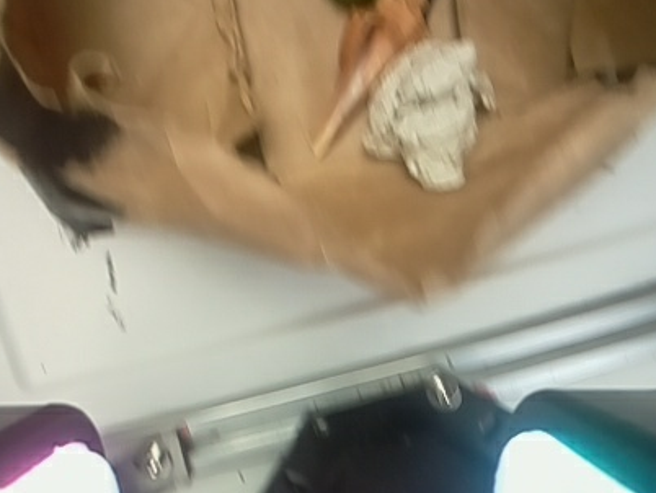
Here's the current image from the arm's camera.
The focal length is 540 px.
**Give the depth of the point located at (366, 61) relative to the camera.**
Approx. 22.7 cm

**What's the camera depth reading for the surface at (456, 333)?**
Approx. 25.4 cm

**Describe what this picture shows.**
A blurry view from above a white surface shows brown cardboard-like material with a crumpled off-white lump and an orange pointed object on it, with dark gripper parts and metal screws along the bottom edge.

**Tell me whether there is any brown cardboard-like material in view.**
Yes, there is.

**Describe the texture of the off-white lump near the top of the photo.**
Crumpled and wrinkled

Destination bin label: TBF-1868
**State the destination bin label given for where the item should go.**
The destination bin label is TBF-1868.

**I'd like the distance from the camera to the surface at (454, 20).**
Approx. 23.9 cm

